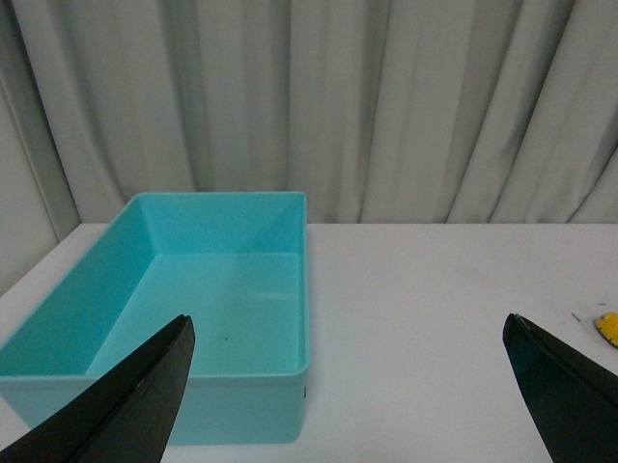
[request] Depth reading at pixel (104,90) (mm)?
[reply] Somewhere near 556 mm.
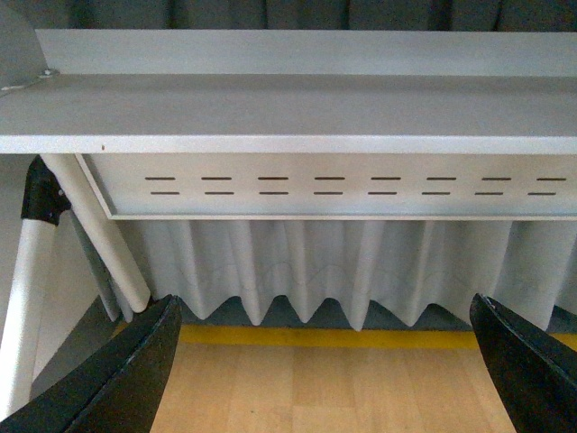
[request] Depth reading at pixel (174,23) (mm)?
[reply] Somewhere near 513 mm.
